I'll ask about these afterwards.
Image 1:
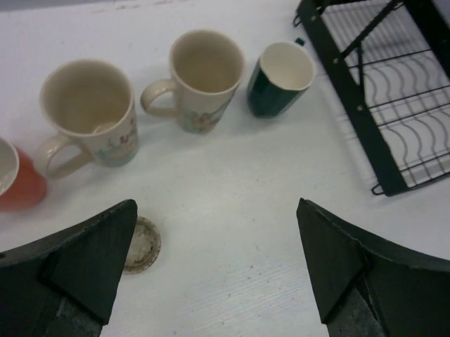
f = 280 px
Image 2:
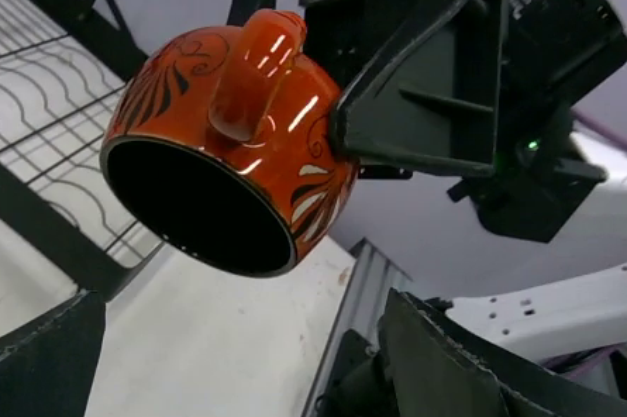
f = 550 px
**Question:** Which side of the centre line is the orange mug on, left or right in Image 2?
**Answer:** left

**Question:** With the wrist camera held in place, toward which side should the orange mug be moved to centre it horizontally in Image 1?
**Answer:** right

